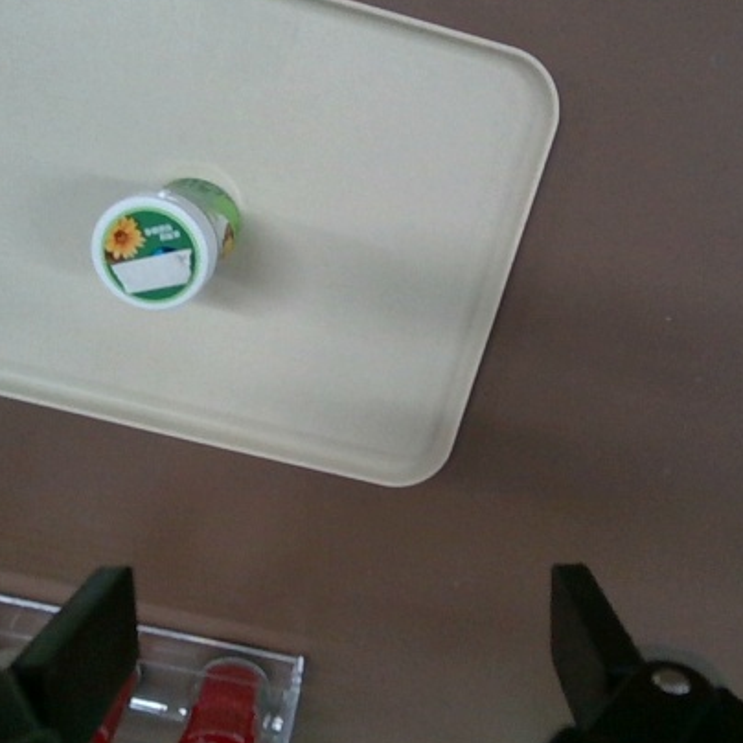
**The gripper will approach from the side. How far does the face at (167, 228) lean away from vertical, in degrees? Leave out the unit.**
88

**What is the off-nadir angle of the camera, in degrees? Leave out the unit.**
22

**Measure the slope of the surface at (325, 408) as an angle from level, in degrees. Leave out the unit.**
1

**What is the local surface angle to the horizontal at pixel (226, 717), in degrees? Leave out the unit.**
86

